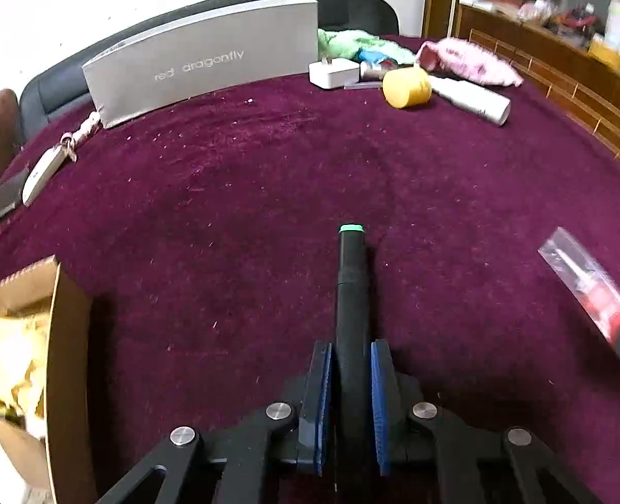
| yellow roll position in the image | (407, 88) |
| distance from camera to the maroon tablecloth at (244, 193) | 20.3 cm |
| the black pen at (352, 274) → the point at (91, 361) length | 14.6 cm |
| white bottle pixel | (473, 101) |
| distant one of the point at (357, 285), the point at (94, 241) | the point at (94, 241) |
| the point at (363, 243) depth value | 15.2 cm |
